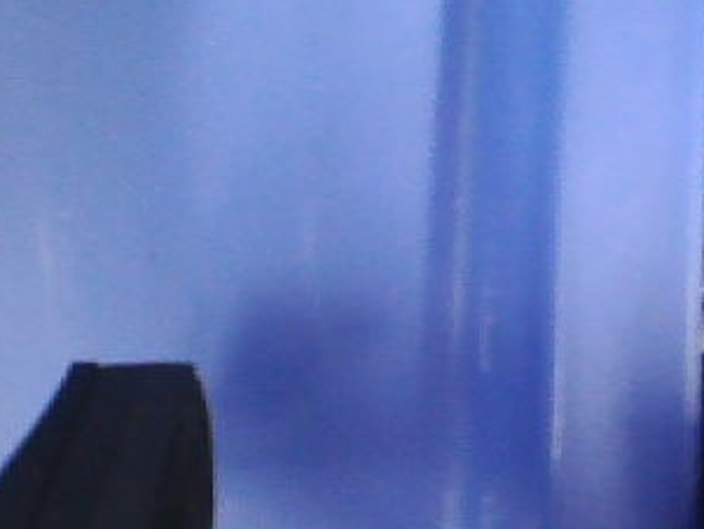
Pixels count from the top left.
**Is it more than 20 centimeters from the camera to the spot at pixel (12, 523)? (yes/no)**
no

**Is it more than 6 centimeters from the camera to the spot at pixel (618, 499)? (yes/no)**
yes

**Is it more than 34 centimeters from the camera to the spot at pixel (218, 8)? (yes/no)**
no

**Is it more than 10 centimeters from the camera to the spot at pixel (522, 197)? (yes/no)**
yes

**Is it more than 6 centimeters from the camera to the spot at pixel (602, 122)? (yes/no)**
yes

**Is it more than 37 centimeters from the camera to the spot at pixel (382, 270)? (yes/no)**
no

